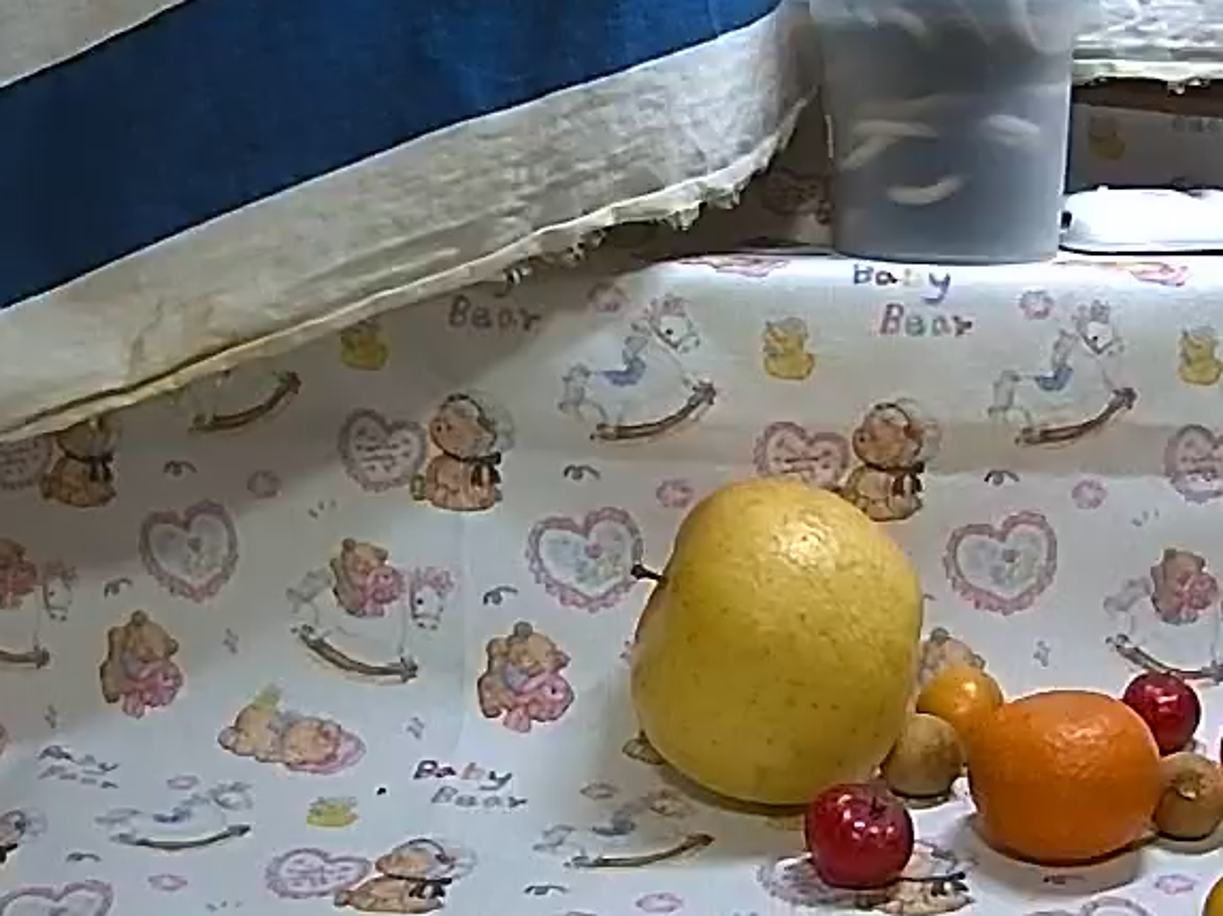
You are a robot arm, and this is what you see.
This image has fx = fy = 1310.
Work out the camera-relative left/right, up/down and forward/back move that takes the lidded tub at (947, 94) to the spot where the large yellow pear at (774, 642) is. 2.2 inches left, then 6.5 inches down, then 2.3 inches back
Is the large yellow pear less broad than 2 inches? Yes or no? No
